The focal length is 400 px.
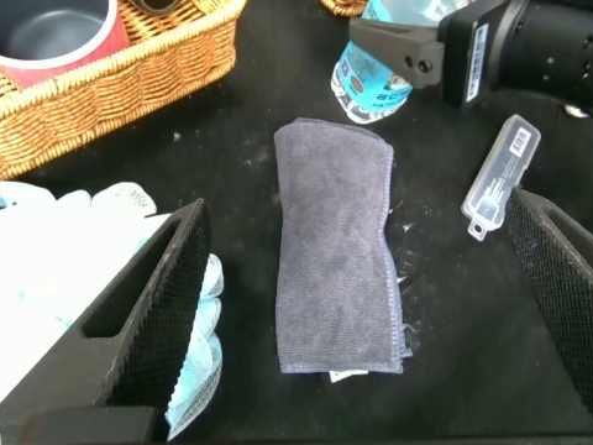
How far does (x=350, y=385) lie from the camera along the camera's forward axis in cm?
27.3

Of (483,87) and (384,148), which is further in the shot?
(384,148)

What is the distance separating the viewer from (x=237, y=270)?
0.934ft

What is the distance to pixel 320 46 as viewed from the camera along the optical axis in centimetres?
36.4

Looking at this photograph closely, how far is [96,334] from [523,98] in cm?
44.9

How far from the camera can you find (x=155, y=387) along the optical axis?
0.082 meters

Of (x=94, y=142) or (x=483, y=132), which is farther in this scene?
(x=483, y=132)

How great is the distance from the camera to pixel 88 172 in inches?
11.27

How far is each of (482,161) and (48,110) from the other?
341mm

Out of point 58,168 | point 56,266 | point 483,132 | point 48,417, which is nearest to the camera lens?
point 48,417

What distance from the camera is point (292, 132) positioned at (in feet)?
0.944

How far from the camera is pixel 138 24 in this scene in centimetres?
32.0

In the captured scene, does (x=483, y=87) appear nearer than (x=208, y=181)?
Yes

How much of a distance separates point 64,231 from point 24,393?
14.3cm

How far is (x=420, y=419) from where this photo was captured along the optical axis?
0.274 m

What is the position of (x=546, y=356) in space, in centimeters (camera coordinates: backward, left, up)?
(-31.2, -20.6, -11.0)

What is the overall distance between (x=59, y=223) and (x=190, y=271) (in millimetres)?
124

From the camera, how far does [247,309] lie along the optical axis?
0.909 ft

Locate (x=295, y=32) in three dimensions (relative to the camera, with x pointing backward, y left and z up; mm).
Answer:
(-364, 0, 173)

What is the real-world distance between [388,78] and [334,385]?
0.731 ft

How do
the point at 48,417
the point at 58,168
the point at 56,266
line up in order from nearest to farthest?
the point at 48,417 → the point at 56,266 → the point at 58,168

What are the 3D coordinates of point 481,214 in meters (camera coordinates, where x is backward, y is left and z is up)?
(-0.336, -0.161, 0.007)
